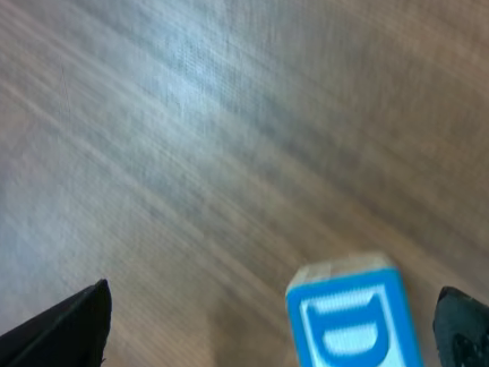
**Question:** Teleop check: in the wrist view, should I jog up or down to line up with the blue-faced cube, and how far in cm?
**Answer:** Down 1.7 cm

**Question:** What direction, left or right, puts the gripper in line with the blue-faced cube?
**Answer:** Right

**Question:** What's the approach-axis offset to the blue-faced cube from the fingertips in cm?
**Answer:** Approx. 0.8 cm

